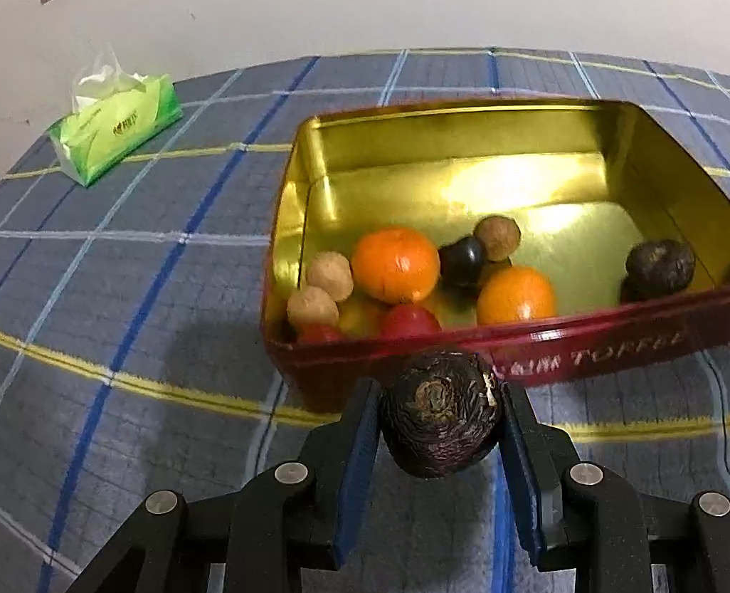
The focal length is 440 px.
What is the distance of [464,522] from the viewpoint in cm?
14.9

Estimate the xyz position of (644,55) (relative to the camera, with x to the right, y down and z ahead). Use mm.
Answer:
(425, -382, 506)

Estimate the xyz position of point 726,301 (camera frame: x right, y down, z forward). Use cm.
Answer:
(15.5, 0.4, 14.2)

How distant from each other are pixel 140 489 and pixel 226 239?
0.164 meters

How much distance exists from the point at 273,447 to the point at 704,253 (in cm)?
25.6

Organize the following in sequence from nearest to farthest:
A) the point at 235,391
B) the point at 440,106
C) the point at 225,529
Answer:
the point at 225,529 → the point at 235,391 → the point at 440,106

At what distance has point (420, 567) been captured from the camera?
0.141 metres

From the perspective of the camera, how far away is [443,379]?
109 millimetres

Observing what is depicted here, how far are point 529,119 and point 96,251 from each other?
1.094 feet

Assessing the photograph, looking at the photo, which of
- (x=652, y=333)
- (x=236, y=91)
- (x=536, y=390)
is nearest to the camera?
(x=652, y=333)

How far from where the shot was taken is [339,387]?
17.1 cm

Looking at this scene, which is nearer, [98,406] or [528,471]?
[528,471]

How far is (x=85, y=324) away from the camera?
24.6 cm

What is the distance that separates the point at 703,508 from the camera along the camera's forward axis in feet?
0.178

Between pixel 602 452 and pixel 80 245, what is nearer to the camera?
pixel 602 452

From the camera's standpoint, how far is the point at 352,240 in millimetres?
257

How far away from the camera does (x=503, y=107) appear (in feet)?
0.855

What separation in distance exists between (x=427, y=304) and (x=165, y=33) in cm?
68.5

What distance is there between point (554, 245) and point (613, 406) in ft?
0.339

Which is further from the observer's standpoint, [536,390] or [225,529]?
[536,390]

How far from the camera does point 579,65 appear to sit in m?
0.411

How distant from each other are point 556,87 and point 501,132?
165 mm

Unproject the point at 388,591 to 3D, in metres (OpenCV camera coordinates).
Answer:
(0.004, 0.110, 0.137)
